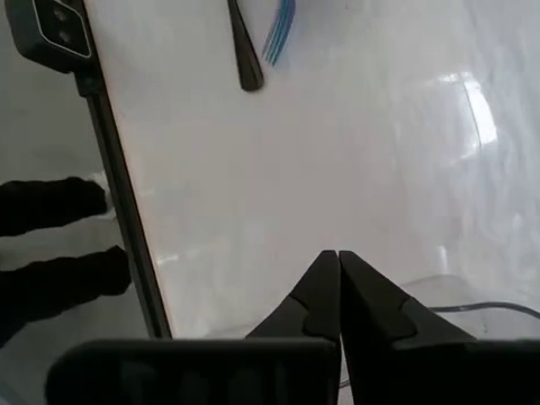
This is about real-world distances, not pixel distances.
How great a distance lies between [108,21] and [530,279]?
1.262ft

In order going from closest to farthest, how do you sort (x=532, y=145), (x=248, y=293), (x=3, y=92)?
(x=532, y=145) → (x=248, y=293) → (x=3, y=92)

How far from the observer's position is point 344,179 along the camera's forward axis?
0.262 m

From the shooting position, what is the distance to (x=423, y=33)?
0.805 feet

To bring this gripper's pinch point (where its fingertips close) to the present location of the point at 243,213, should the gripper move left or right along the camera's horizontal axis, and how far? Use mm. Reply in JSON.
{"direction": "left", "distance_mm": 40}

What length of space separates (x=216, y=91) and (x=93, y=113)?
113mm

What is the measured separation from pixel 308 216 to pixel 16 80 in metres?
1.569

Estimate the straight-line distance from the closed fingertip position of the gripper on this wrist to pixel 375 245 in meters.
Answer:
0.158

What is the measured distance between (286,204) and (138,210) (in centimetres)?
12.7

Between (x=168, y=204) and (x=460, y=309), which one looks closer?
(x=460, y=309)

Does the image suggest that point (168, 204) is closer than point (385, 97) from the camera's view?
No

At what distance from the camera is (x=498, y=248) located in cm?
23.1

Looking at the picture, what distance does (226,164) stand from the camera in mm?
289

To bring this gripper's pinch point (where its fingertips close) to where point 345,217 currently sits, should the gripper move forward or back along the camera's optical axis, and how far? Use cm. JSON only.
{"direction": "forward", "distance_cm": 15.4}

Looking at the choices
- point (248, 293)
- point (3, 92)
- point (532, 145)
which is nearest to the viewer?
point (532, 145)

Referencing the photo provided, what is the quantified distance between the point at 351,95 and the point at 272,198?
0.314 ft

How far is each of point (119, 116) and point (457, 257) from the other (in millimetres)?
288

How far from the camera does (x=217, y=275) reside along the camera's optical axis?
0.957 feet

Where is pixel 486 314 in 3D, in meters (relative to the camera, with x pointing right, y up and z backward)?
(0.146, -0.076, -0.232)

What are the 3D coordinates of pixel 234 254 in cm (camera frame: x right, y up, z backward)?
(-2.7, -4.1, -28.8)

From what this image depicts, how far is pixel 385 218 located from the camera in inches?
9.97

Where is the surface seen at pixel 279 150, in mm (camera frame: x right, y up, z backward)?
(8, 39, -277)

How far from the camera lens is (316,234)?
26.8 cm

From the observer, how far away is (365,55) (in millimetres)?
258

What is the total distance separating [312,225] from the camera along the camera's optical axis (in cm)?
26.9

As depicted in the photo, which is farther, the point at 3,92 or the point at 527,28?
the point at 3,92

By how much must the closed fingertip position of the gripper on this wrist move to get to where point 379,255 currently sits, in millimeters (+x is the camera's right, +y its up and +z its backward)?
(58, -19, -147)
